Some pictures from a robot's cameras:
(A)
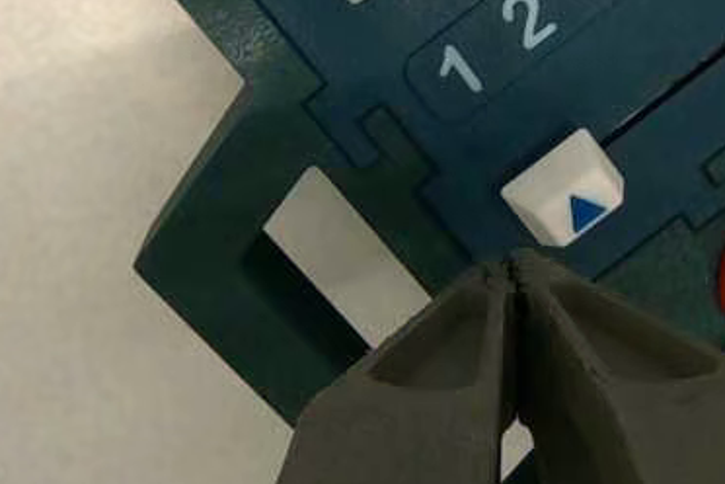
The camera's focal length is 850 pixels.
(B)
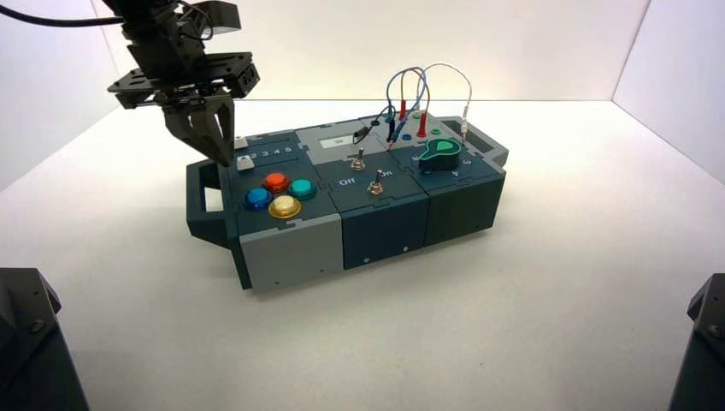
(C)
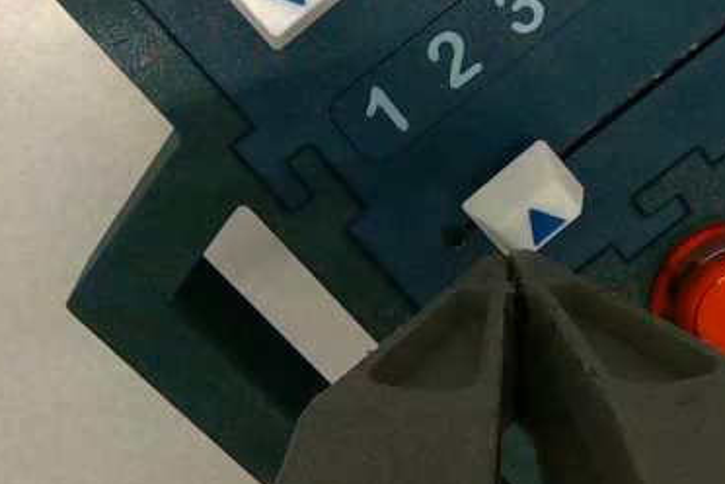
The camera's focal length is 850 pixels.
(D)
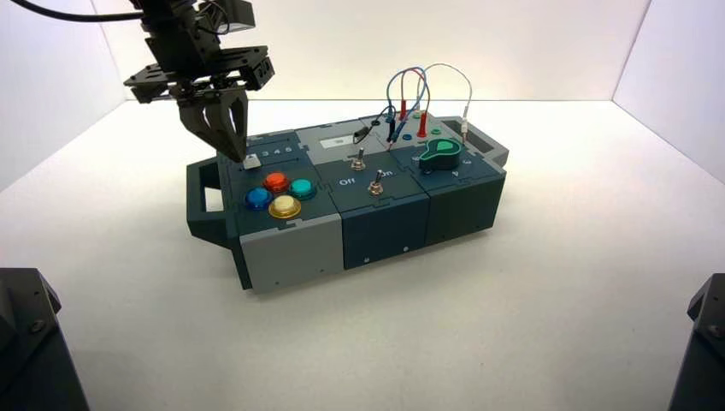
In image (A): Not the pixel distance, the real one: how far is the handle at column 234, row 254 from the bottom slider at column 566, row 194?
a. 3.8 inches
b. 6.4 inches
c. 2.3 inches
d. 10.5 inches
c.
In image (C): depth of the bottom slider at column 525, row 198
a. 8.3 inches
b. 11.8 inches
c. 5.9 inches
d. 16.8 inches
c.
